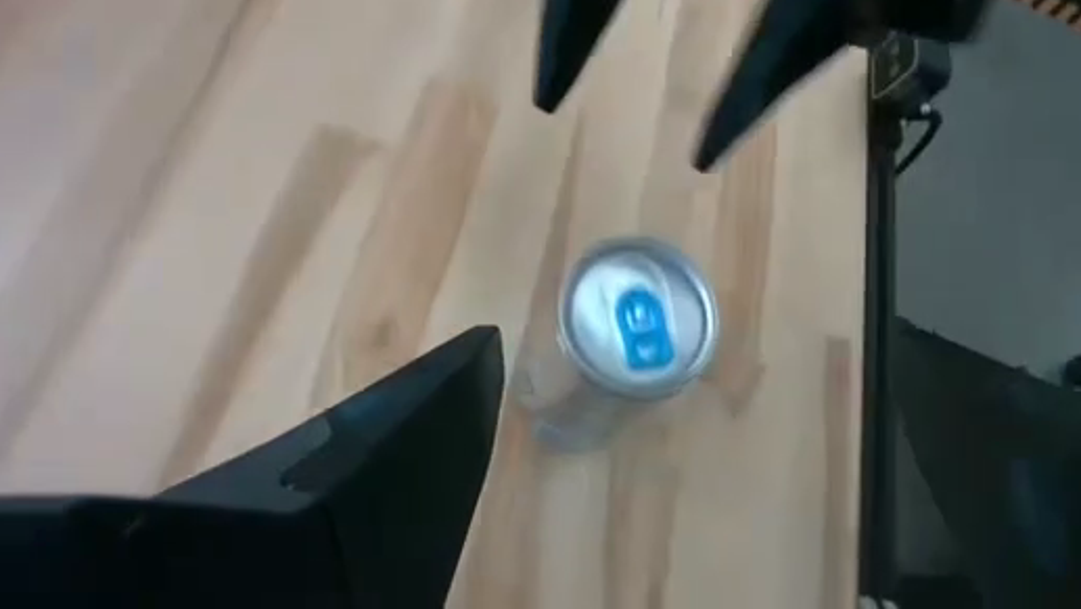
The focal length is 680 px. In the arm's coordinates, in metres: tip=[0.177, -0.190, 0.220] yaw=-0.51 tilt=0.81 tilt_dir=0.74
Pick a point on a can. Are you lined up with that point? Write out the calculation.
Can: at (638, 312)
Where the gripper would land, going straight down: (502, 470)
Error right in the image ≈ 0.021 m
Error up in the image ≈ 0.037 m
Image right, in the arm's axes = (cos(yaw), sin(yaw)) = (cos(-0.51), sin(-0.51)) = (0.873, -0.488)
Image up, in the arm's axes = (-sin(yaw), cos(yaw)) = (0.488, 0.873)
Move = error right * image right + error up * image up = 0.021 * (0.873, -0.488) + 0.037 * (0.488, 0.873) = (0.036, 0.022) m
Goal = tip + move = (0.177, -0.190) + (0.036, 0.022) = (0.213, -0.168) m
Distance to move = sqrt(0.036^2 + 0.022^2) = 0.042 m
Lined up (within 0.02 m)? 0.042 >= 0.02, so no
